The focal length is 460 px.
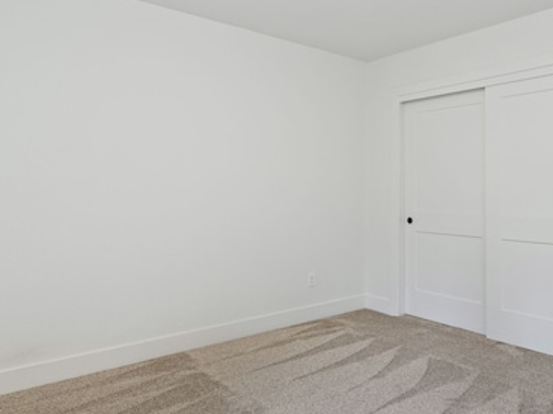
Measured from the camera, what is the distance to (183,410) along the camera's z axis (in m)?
2.59

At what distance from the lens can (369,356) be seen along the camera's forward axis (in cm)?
325

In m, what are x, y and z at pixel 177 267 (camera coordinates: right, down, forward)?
(-0.71, 0.44, 3.53)

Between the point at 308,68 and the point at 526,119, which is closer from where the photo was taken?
the point at 526,119

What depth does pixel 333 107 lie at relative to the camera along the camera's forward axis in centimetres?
438

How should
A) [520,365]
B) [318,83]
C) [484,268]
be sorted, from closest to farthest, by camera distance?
[520,365] < [484,268] < [318,83]

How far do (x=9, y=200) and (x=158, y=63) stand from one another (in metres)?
1.31

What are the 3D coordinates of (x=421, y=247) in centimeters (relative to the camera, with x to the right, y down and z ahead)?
(136, 38, 421)

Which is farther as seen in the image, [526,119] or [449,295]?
[449,295]

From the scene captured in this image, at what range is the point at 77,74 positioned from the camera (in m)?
3.12

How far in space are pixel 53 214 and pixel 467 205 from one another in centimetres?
307

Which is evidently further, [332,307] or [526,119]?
[332,307]

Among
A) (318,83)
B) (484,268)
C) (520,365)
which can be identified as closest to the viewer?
(520,365)

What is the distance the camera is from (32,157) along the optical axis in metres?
3.00

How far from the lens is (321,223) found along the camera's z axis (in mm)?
4321

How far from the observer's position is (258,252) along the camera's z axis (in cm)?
393

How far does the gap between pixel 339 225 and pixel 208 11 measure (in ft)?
7.21

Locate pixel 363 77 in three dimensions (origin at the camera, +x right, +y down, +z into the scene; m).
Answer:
(0.90, -1.32, 4.59)

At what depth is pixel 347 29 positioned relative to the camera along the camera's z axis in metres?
3.65

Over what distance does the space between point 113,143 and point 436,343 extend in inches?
108

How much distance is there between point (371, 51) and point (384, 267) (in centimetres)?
206

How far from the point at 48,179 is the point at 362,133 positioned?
9.20 ft

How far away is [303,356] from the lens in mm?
3325
